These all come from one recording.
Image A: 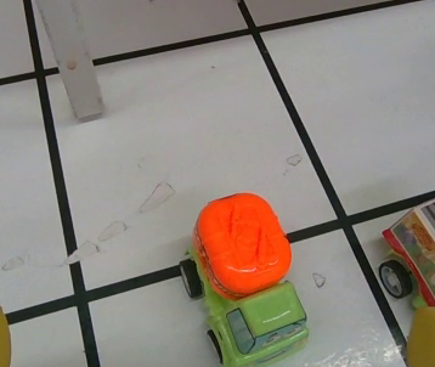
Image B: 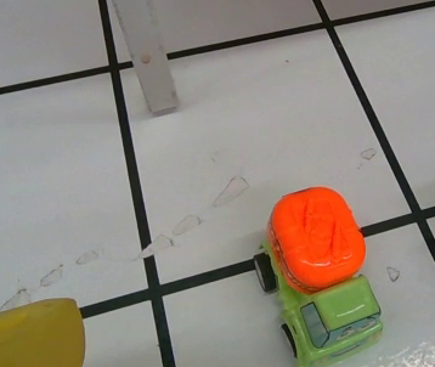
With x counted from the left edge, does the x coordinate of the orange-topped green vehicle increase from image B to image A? no
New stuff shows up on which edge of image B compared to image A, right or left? left
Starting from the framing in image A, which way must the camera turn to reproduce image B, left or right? left
